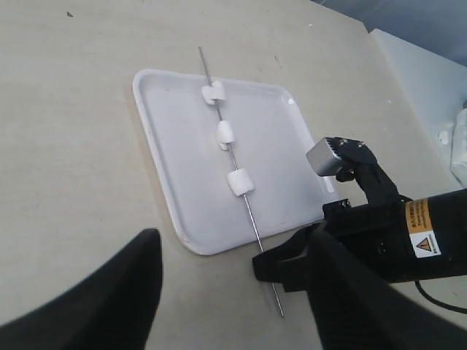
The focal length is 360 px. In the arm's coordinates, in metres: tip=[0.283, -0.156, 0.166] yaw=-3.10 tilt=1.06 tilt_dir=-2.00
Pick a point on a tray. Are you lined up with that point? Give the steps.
Tray: pixel (182, 146)
Where the gripper would land if lowered straight down: (66, 311)
Error right in the picture ~ 0.075 m
Error up in the picture ~ 0.156 m
Picture right, in the arm's axes = (cos(yaw), sin(yaw)) = (cos(-3.10), sin(-3.10)) = (-0.999, -0.042)
Picture up, in the arm's axes = (-sin(yaw), cos(yaw)) = (0.042, -0.999)
Move = error right * picture right + error up * picture up = 0.075 * (-0.999, -0.042) + 0.156 * (0.042, -0.999) = (-0.068, -0.159) m
Goal = tip + move = (0.283, -0.156) + (-0.068, -0.159) = (0.215, -0.315) m
Distance to move = sqrt((-0.068)**2 + (-0.159)**2) = 0.173 m
Lined up (within 0.02 m)? 0.173 >= 0.02, so no
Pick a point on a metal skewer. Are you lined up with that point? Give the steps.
Metal skewer: pixel (251, 215)
Where the gripper would land if lowered straight down: (66, 311)
Error right in the picture ~ 0.159 m
Error up in the picture ~ 0.104 m
Picture right, in the arm's axes = (cos(yaw), sin(yaw)) = (cos(-3.10), sin(-3.10)) = (-0.999, -0.042)
Picture up, in the arm's axes = (-sin(yaw), cos(yaw)) = (0.042, -0.999)
Move = error right * picture right + error up * picture up = 0.159 * (-0.999, -0.042) + 0.104 * (0.042, -0.999) = (-0.154, -0.111) m
Goal = tip + move = (0.283, -0.156) + (-0.154, -0.111) = (0.129, -0.267) m
Distance to move = sqrt((-0.154)**2 + (-0.111)**2) = 0.190 m
Lined up (within 0.02 m)? 0.190 >= 0.02, so no
